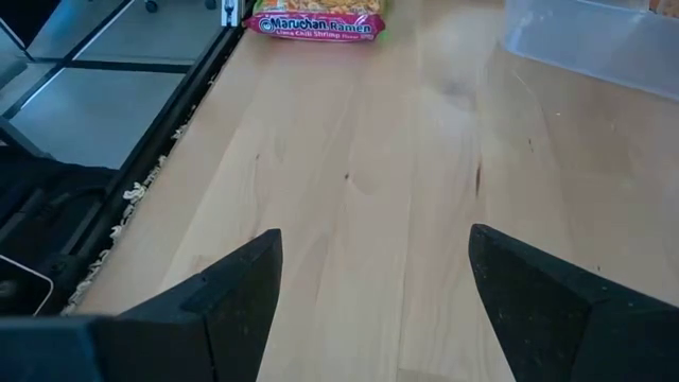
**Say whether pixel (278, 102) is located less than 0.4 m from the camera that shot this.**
Yep.

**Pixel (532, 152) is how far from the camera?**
Roughly 0.241 m from the viewpoint.

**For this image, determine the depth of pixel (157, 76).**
Roughly 1.722 m.

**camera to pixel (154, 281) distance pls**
Looks like 0.206 m.

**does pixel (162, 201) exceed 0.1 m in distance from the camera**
Yep.

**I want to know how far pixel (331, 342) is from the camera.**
The camera is 0.178 m from pixel (331, 342).

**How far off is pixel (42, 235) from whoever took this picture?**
It's about 0.197 m away.

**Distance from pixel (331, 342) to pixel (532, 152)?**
I get 0.187 m.

